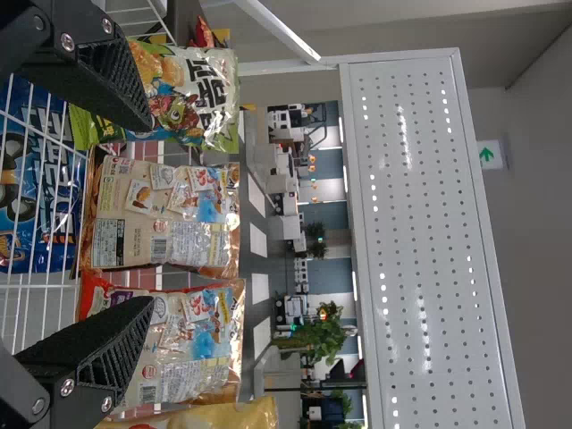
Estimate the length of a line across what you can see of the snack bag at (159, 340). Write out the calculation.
Physical span ≈ 12.5 cm
Edges: (156, 402), (162, 292)
Span in the image = sqrt((162 - 156)^2 + (402 - 292)^2) = 110 px
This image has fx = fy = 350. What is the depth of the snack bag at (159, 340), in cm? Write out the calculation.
Distance = focal length * physical span / span in the image = 350 * 12.5 / 110 = 39.8 cm
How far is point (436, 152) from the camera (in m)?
0.520
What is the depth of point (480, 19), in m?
1.914
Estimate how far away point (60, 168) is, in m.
0.461
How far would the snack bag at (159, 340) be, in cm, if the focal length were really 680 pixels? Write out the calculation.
Distance = focal length * physical span / span in the image = 680 * 12.5 / 110 = 77.3 cm
